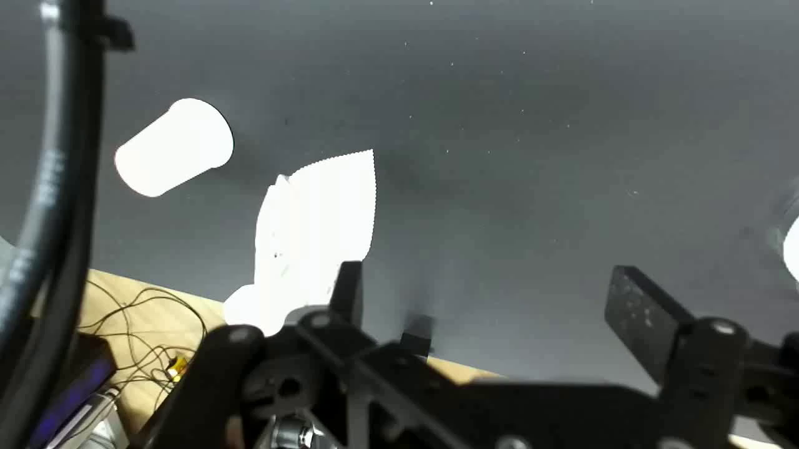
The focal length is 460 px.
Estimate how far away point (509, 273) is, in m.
0.590
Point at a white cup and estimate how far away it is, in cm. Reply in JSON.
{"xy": [175, 148], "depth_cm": 50.0}
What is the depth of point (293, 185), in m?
0.345
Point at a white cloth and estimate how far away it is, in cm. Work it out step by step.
Pixel: (321, 216)
Edge pixels: (256, 220), (363, 259)
Size in the image = √((363 - 256)² + (259 - 220)²) = 114 px
True size ≈ 8.6 cm
Depth = focal length × true size / size in the image = 460 × 8.6 / 114 = 34.7 cm
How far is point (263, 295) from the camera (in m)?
0.324
